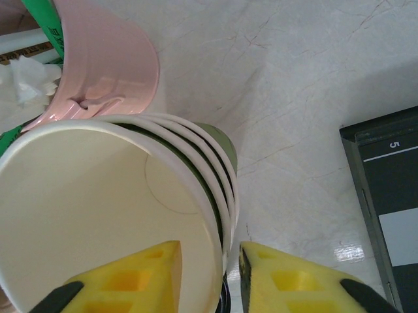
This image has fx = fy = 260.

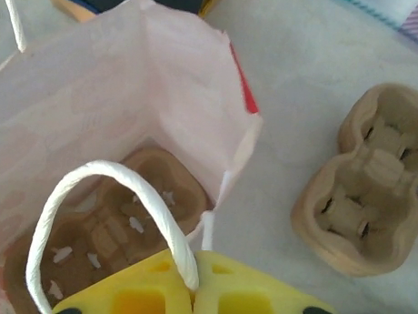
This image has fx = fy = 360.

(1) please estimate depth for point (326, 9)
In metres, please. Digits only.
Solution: 0.557
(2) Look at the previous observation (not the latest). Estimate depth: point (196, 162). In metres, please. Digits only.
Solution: 0.090
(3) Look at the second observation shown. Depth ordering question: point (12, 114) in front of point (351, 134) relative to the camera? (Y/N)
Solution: Y
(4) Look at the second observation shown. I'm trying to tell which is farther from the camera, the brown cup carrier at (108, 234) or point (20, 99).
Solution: brown cup carrier at (108, 234)
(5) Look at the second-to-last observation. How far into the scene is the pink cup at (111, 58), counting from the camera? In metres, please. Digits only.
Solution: 0.162
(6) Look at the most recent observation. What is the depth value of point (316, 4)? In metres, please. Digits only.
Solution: 0.559
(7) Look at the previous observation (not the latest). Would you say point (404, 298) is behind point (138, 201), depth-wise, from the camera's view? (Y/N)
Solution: Y
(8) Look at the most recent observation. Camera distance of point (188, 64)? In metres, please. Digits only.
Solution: 0.234
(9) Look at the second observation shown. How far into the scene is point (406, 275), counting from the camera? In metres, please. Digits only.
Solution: 0.423
